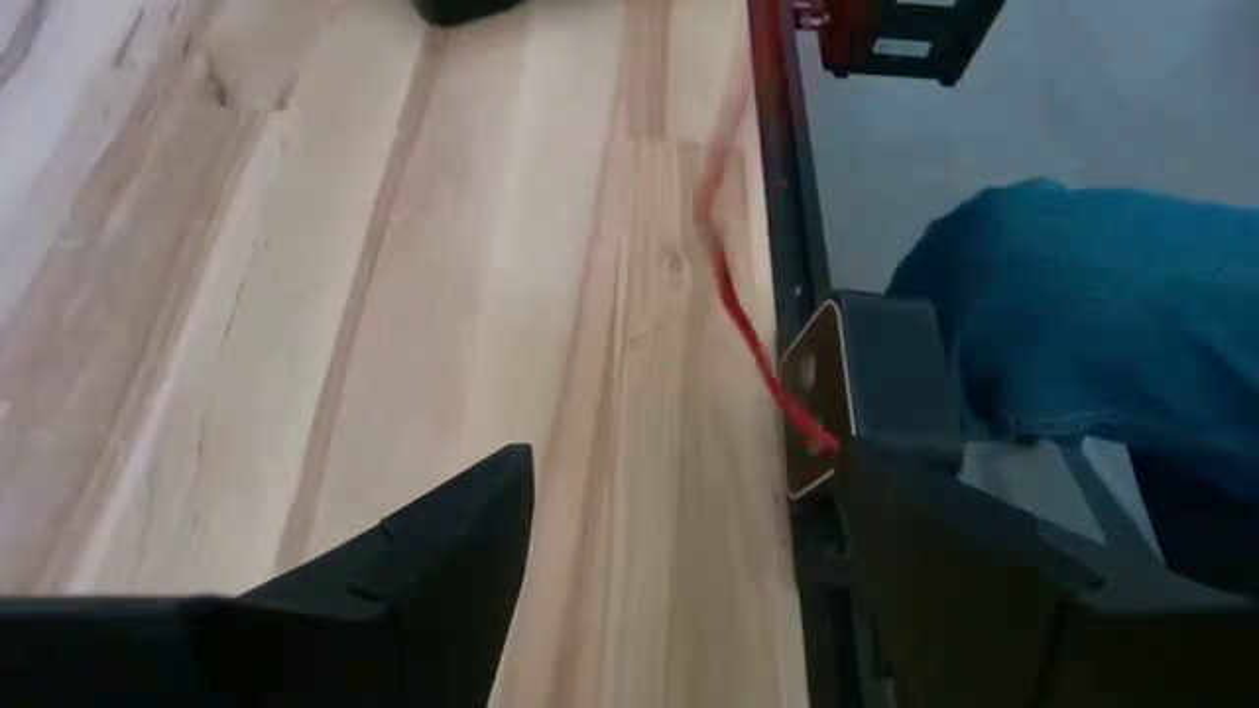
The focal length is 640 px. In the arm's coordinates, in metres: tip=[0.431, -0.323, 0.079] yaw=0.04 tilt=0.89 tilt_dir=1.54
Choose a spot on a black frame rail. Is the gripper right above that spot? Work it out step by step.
Black frame rail: pixel (781, 217)
Spot straight below the gripper: (649, 569)
Offset right in the image: about 0.050 m
Offset up in the image: about 0.126 m
Image right, in the arm's axes = (cos(yaw), sin(yaw)) = (cos(0.04), sin(0.04)) = (0.999, 0.040)
Image up, in the arm's axes = (-sin(yaw), cos(yaw)) = (-0.040, 0.999)
Move = offset right * image right + offset up * image up = 0.050 * (0.999, 0.040) + 0.126 * (-0.040, 0.999) = (0.045, 0.128) m
New position = tip + move = (0.431, -0.323) + (0.045, 0.128) = (0.476, -0.195) m
Distance to move = sqrt(0.045^2 + 0.128^2) = 0.136 m
Lined up (within 0.02 m)? 0.136 >= 0.02, so no
